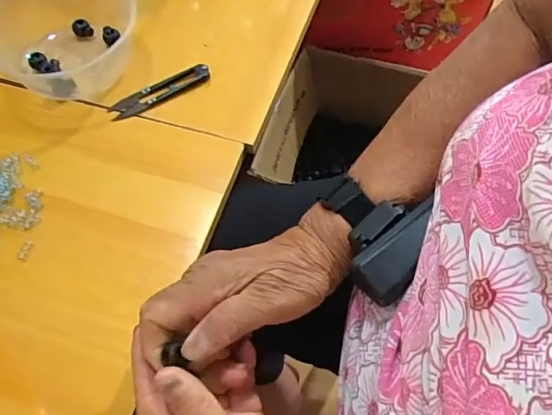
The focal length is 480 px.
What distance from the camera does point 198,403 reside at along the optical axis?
0.264 meters

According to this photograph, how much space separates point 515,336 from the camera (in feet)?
0.594

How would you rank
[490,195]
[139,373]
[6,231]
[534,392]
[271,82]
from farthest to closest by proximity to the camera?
1. [271,82]
2. [6,231]
3. [139,373]
4. [490,195]
5. [534,392]

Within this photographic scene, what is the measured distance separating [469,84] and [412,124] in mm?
41

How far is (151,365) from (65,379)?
0.102m

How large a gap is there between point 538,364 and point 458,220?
7.1 centimetres

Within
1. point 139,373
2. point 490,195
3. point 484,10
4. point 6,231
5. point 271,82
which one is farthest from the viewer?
point 484,10

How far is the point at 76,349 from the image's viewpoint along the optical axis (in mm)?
361

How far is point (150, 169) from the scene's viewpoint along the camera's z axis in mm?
429

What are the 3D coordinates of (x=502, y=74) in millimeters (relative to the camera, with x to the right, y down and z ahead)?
(134, -79, 287)

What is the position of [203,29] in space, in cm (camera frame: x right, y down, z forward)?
(-9.4, -23.2, 63.0)

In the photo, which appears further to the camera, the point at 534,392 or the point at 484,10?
the point at 484,10

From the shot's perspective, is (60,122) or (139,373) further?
(60,122)

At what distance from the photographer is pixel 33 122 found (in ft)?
1.497

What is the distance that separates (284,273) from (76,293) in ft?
0.630

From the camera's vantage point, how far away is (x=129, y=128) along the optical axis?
1.469 ft

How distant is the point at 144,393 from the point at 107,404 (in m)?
0.070

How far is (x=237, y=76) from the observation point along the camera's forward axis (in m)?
0.693

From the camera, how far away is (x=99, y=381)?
13.75 inches

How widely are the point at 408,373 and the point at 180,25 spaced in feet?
1.719

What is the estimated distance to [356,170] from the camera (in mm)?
324

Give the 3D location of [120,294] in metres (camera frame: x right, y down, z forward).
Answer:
(-0.121, 0.068, 0.379)

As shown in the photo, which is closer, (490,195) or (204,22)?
(490,195)
